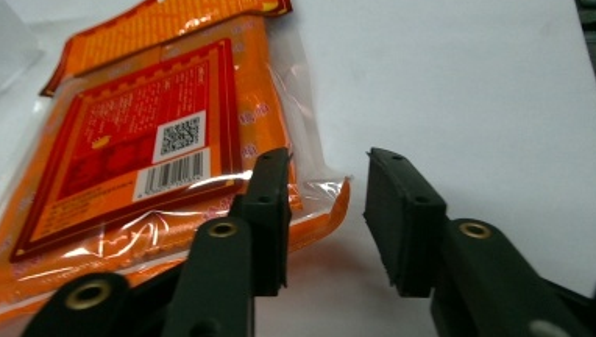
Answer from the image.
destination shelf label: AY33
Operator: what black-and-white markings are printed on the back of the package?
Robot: a qr code and a barcode
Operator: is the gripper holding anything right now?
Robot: no, its jaws are open with nothing gripped between them, though one is right by the package's edge.
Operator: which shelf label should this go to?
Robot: it should go to shelf label AY33.
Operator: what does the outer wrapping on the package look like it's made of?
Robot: it looks like shiny, partly clear plastic.
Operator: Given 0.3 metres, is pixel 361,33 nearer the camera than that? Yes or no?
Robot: Yes
